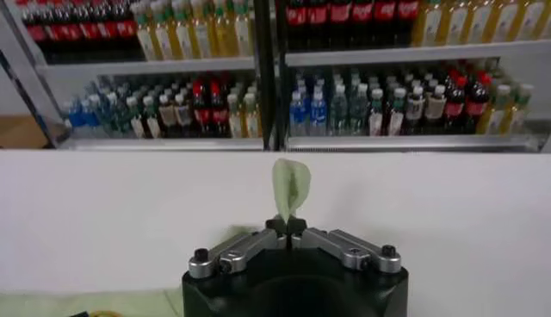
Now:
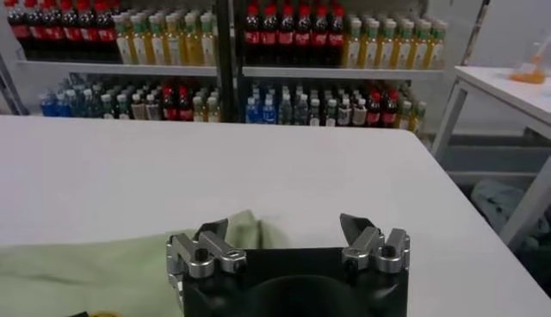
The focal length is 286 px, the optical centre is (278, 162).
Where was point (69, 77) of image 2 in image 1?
[96, 79]
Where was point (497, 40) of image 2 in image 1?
out of view
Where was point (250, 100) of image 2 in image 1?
[294, 95]
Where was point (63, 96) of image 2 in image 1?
[87, 103]
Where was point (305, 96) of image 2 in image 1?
[364, 87]
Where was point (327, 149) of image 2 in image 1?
[474, 209]
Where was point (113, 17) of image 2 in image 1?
[131, 6]
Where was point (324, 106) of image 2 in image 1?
[387, 97]
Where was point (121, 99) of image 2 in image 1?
[148, 102]
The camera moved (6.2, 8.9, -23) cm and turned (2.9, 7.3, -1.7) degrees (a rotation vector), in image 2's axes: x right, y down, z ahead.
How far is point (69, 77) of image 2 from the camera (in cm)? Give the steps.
Same point in image 1: (96, 79)
Lens distortion: small
Without the rotation = (96, 79) rotated by (-2.9, -7.3, 1.7) degrees = (46, 81)
Disparity in x = 46 - 69 = -23 px
Pixels from centre = 46 - 278 = -232 px
Depth = (focal length × move right - pixels from centre × move ahead) / disparity = (286 × 6.2 - (-232) × (-23)) / (-23) = (1773.2 - 5336) / (-23) = -3562.8 / (-23) = 154.9 cm
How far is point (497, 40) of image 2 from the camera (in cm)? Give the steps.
Same point in image 1: out of view, so can't triangulate
Depth ≈ 170.8 cm
